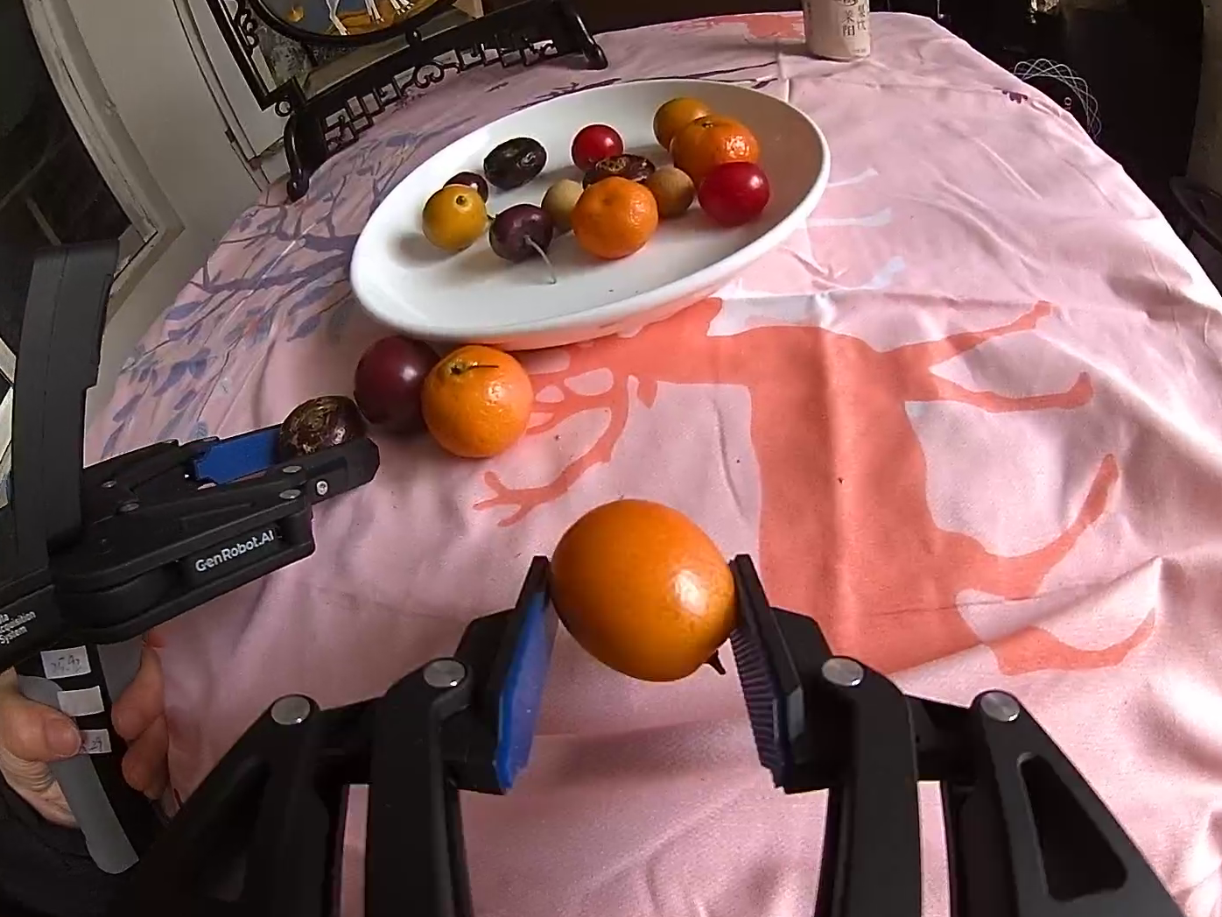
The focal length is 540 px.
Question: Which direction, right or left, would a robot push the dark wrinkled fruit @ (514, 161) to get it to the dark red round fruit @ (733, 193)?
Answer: right

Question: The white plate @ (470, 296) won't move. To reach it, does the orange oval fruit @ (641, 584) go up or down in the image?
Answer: up

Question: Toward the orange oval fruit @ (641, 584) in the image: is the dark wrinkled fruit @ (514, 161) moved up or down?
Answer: down

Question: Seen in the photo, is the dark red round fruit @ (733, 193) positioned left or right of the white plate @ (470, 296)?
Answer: right

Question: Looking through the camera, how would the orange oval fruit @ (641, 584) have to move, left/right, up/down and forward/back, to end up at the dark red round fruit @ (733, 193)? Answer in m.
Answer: right by 0.040 / up by 0.136 / forward by 0.121

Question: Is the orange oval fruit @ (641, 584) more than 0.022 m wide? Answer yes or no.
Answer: Yes

